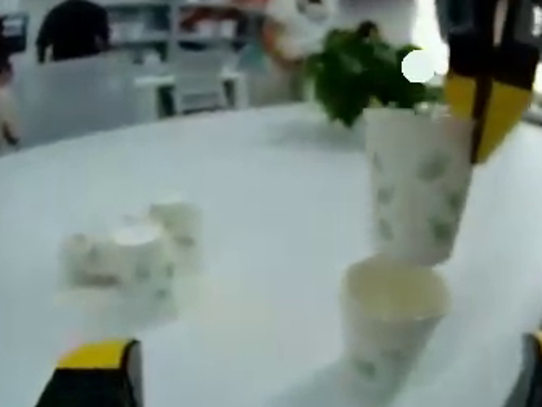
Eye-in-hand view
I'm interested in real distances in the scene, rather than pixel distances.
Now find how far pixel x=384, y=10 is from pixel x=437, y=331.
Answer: 6857 millimeters.
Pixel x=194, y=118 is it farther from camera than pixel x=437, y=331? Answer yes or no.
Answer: Yes.
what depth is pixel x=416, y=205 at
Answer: 167 millimeters.
